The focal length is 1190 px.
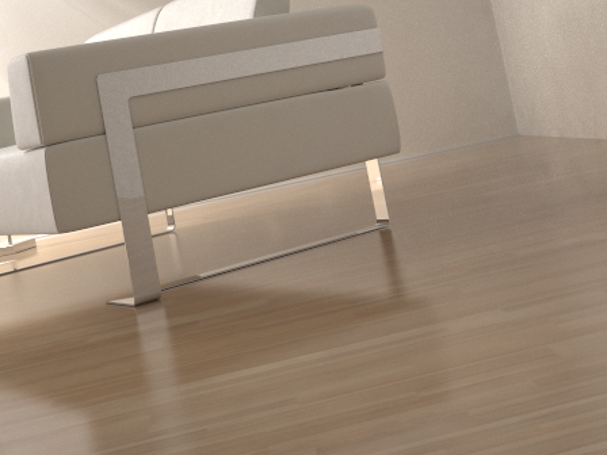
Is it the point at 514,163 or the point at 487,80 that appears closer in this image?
the point at 514,163

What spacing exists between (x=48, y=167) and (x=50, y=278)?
1.14 m

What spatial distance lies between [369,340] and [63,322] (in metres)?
1.07

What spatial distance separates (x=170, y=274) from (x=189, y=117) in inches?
20.9

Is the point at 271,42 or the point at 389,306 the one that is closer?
the point at 389,306

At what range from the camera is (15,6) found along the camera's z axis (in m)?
5.52

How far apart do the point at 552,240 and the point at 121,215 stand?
932 mm

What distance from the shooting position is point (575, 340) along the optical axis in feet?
5.00

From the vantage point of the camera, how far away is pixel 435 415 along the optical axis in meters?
1.34

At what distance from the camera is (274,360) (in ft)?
5.94

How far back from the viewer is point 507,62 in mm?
5631

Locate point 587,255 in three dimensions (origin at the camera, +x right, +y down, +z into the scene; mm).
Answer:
(492, 49, 2092)

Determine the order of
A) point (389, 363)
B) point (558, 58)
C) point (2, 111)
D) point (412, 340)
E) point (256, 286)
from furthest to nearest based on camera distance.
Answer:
1. point (558, 58)
2. point (2, 111)
3. point (256, 286)
4. point (412, 340)
5. point (389, 363)

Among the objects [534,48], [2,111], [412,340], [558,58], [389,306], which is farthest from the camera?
[534,48]

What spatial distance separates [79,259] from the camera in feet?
13.4

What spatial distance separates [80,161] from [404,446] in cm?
152

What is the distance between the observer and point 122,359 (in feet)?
6.86

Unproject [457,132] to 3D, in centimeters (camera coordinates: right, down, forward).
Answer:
(74, -45, 571)

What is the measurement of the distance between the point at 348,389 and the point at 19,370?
2.83 ft

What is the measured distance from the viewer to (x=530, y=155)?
443 centimetres

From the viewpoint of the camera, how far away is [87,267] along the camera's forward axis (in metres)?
3.77

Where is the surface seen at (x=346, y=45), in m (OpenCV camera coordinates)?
(0.10, -0.44, 2.93)

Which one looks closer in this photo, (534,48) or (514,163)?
(514,163)
